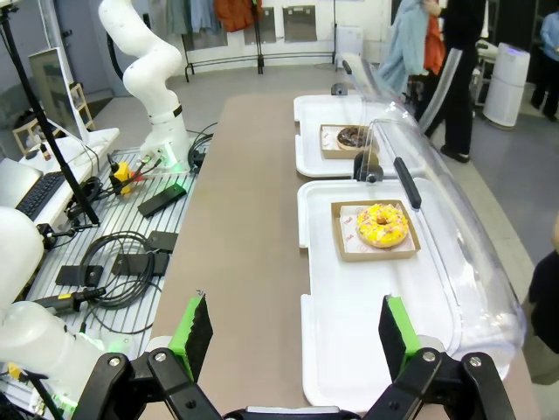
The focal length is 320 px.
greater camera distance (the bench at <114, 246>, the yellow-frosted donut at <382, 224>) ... The bench
